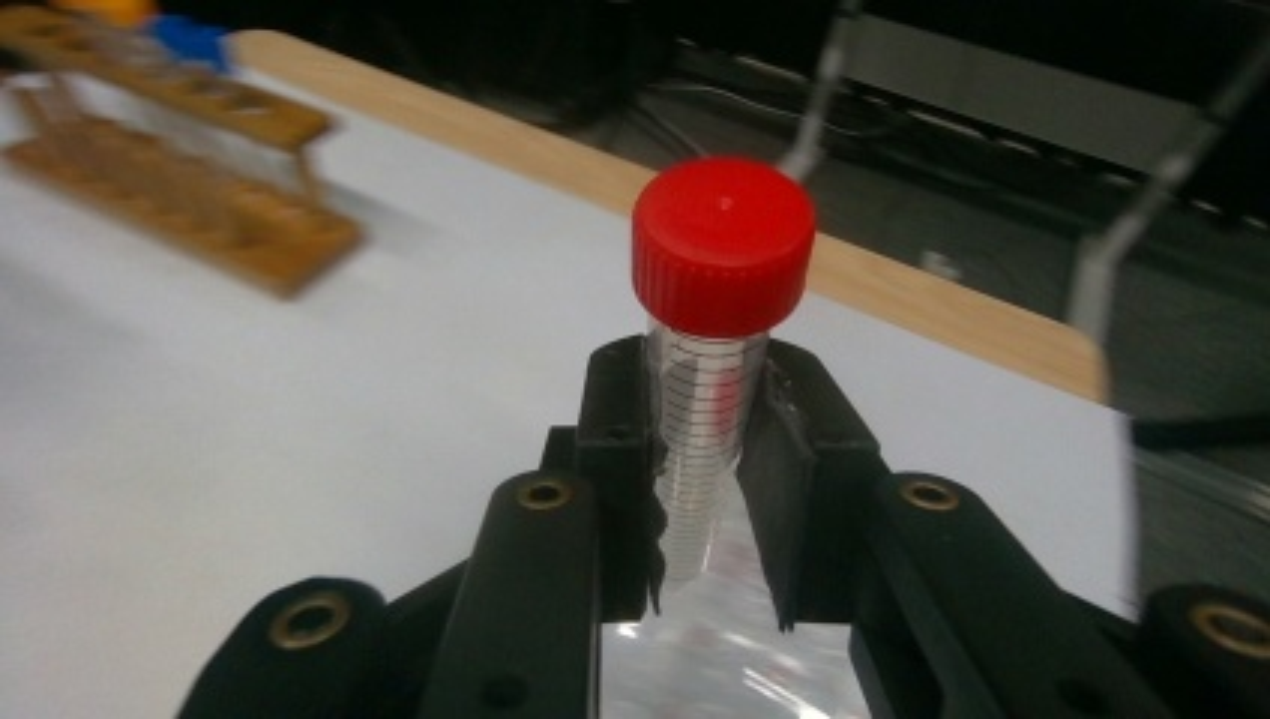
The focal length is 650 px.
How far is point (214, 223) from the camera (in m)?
0.38
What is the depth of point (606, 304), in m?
0.39
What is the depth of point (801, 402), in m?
0.08
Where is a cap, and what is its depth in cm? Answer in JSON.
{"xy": [726, 217], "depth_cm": 6.2}
